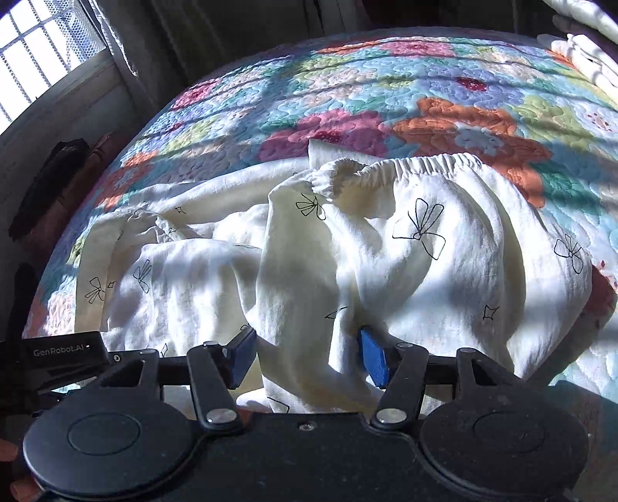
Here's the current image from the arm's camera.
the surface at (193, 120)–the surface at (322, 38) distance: 19.0 in
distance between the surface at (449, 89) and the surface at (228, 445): 16.8 in
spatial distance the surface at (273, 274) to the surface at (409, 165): 4.0 in
